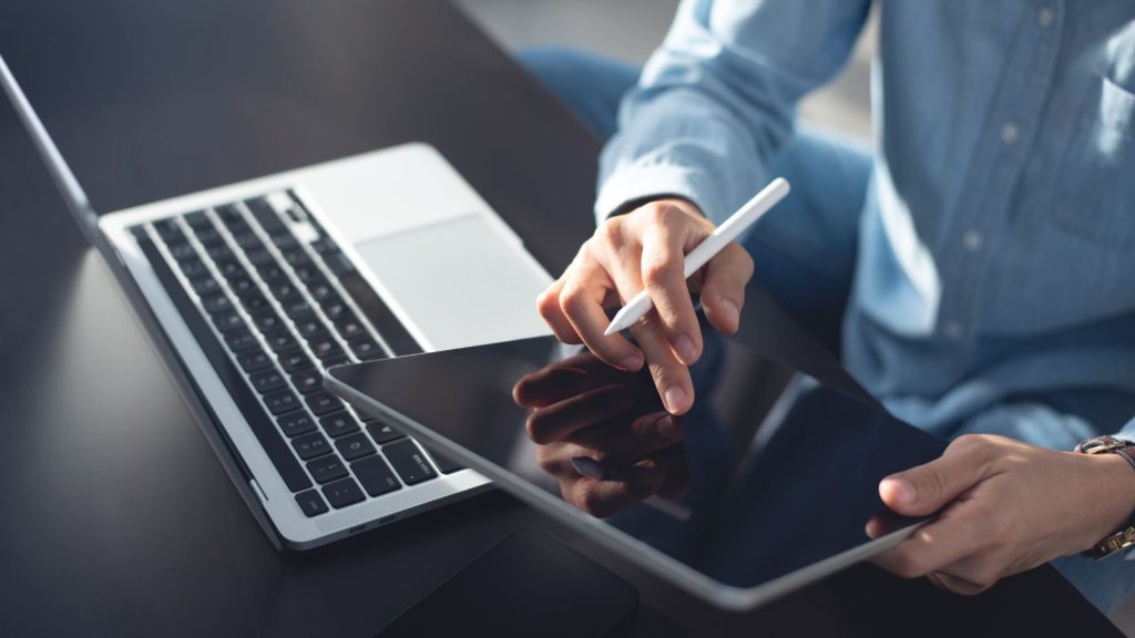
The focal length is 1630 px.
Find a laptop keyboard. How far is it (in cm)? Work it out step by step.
Pixel: (290, 343)
Endpoints: (206, 212), (384, 493)
Span in pixels = √((384 − 206)² + (493 − 212)²) = 333 px
True span ≈ 21.0 cm
Depth = focal length × true span / span in pixels = 1630 × 21.0 / 333 = 102.8 cm
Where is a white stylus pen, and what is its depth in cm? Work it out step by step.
Pixel: (707, 247)
Endpoints: (605, 333), (787, 182)
Span in pixels = √((787 − 605)² + (333 − 182)²) = 236 px
True span ≈ 14.3 cm
Depth = focal length × true span / span in pixels = 1630 × 14.3 / 236 = 98.8 cm
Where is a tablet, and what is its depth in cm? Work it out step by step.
Pixel: (654, 463)
Endpoints: (327, 381), (917, 522)
Span in pixels = √((917 − 327)² + (522 − 381)²) = 607 px
True span ≈ 33.4 cm
Depth = focal length × true span / span in pixels = 1630 × 33.4 / 607 = 89.7 cm
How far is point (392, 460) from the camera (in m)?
0.945
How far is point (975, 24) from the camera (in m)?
1.243
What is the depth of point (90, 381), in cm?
100.0
